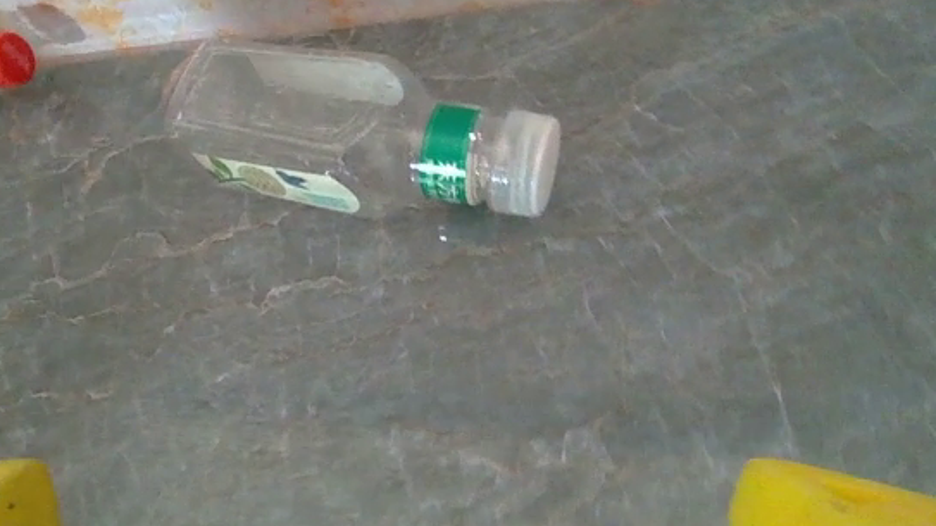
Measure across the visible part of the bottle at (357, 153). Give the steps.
Actual size ≈ 6.7 cm
Edge pixels: (345, 213), (377, 55)
Apparent size = √((377 - 345)² + (213 - 55)²) = 161 px
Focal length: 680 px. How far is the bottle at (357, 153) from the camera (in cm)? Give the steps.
Distance from the camera = focal length · actual size / apparent size = 680 · 6.7 / 161 = 28.3 cm
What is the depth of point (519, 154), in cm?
24.8
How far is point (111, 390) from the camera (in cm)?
30.4
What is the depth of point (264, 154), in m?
0.270
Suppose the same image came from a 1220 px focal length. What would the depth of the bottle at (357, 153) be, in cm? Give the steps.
Distance from the camera = focal length · actual size / apparent size = 1220 · 6.7 / 161 = 50.8 cm
